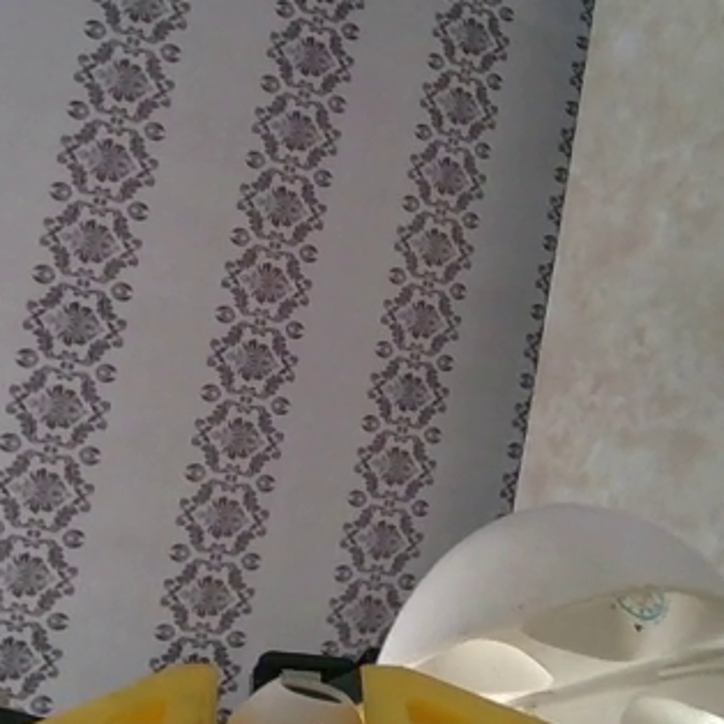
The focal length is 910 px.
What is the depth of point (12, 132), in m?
0.63
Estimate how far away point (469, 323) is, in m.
0.75
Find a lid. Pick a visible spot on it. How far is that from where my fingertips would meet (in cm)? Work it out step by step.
Where the fingertips would meet: pixel (292, 712), depth: about 9.3 cm
Lid: pixel (559, 600), depth: about 9.4 cm
Ahead = object depth - fingertip depth = 9.4 - 9.3 = 0.1 cm
Right of the fingertips: about 2.8 cm
Down from the fingertips: about -1.1 cm
Distance = sqrt(ahead^2 + right^2 + down^2) = sqrt(0.1^2 + 2.8^2 + (-1.1)^2) = 3.0 cm
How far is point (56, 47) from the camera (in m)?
0.64
